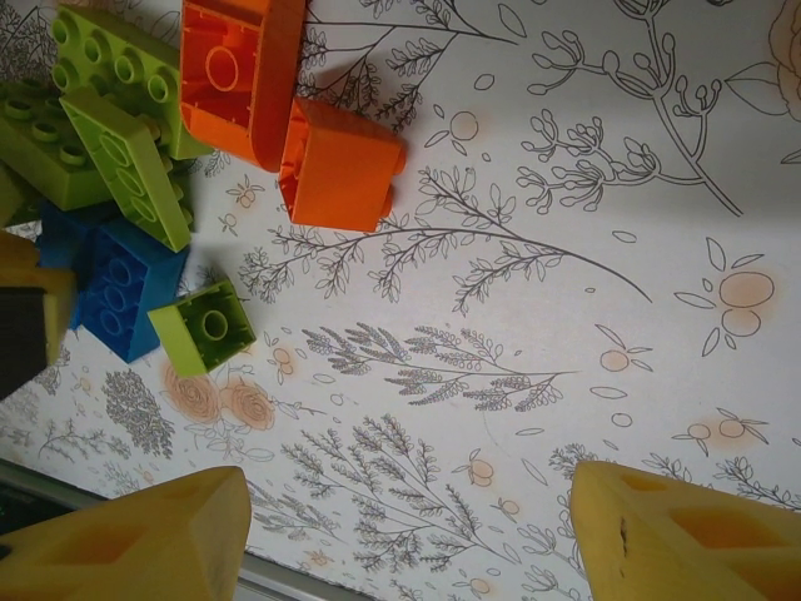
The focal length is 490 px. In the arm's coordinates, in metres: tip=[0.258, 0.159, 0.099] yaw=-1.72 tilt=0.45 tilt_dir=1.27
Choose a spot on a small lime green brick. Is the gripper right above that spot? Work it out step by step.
Small lime green brick: at (202, 331)
Going straight down, the gripper lands at: (517, 316)
Offset right in the image ≈ -0.127 m
Offset up in the image ≈ -0.018 m
Image right, in the arm's axes = (cos(yaw), sin(yaw)) = (cos(-1.72), sin(-1.72)) = (-0.149, -0.989)
Image up, in the arm's axes = (-sin(yaw), cos(yaw)) = (0.989, -0.149)
Move = offset right * image right + offset up * image up = -0.127 * (-0.149, -0.989) + (-0.018) * (0.989, -0.149) = (0.001, 0.128) m
Target = tip + move = (0.258, 0.159) + (0.001, 0.128) = (0.259, 0.287) m
Length of the move = sqrt(0.001^2 + 0.128^2) = 0.128 m
Lined up (within 0.02 m)? 0.128 >= 0.02, so no
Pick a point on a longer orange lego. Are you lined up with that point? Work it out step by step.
Longer orange lego: at (240, 44)
Going straight down, the gripper lands at: (517, 316)
Offset right in the image ≈ -0.088 m
Offset up in the image ≈ 0.087 m
Image right, in the arm's axes = (cos(yaw), sin(yaw)) = (cos(-1.72), sin(-1.72)) = (-0.149, -0.989)
Image up, in the arm's axes = (-sin(yaw), cos(yaw)) = (0.989, -0.149)
Move = offset right * image right + offset up * image up = -0.088 * (-0.149, -0.989) + 0.087 * (0.989, -0.149) = (0.099, 0.074) m
Target = tip + move = (0.258, 0.159) + (0.099, 0.074) = (0.357, 0.233) m
Length of the move = sqrt(0.099^2 + 0.074^2) = 0.124 m
Lined up (within 0.02 m)? 0.124 >= 0.02, so no
